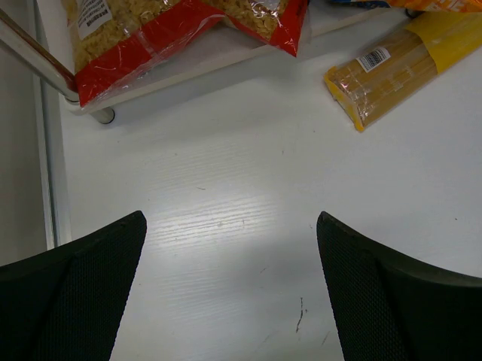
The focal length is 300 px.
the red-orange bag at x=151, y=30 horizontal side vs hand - Left.
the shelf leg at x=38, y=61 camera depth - 10 inches.
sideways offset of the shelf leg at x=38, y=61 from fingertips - 7 inches left.
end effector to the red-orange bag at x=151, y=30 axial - 8 inches.
